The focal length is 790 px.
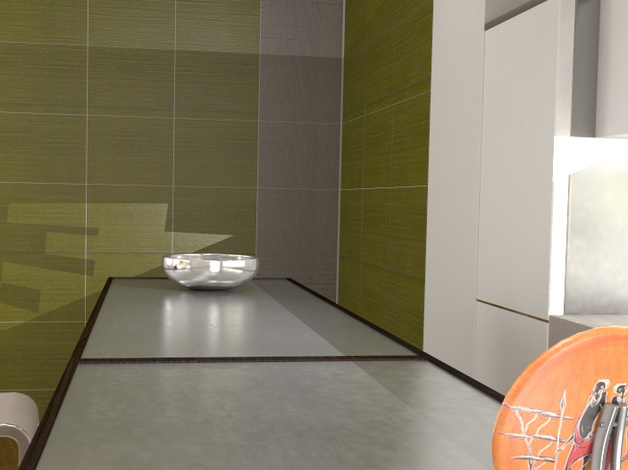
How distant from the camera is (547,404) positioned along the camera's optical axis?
0.65 metres

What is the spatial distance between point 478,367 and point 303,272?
2.16 metres

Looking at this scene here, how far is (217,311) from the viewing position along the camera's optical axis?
2.03 meters

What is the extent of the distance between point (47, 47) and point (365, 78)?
1.89m

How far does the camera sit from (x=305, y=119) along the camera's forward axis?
16.3ft

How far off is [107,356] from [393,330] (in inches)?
104

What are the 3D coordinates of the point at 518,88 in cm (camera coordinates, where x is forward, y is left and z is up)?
(270, -68, 49)

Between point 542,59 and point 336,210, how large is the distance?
2.59 m

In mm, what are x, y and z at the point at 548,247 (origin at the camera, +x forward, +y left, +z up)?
(2484, -719, -39)

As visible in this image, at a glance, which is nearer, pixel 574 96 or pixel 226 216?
pixel 574 96

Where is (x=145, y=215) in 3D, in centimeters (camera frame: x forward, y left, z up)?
(479, 103, 12)

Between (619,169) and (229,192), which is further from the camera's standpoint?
(229,192)

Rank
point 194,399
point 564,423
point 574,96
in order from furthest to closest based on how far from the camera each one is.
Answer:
point 574,96, point 194,399, point 564,423

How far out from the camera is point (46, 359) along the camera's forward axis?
4.70 m

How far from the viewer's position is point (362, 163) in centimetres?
455

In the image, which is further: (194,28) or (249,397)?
(194,28)

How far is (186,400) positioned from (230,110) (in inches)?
153

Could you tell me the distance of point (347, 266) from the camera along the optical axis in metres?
4.83

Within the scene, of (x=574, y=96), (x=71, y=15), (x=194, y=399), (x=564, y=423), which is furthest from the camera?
(x=71, y=15)

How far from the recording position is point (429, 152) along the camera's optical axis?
11.5 ft

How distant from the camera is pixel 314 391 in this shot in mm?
1204

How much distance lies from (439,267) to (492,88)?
0.82 m

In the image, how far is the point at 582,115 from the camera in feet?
8.12
